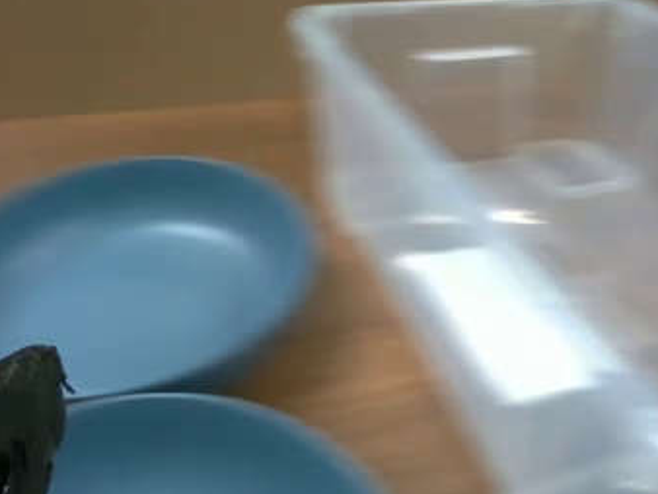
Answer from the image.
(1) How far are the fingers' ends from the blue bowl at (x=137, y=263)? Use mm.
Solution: 335 mm
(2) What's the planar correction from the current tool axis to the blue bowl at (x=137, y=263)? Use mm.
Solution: left by 146 mm, down by 162 mm
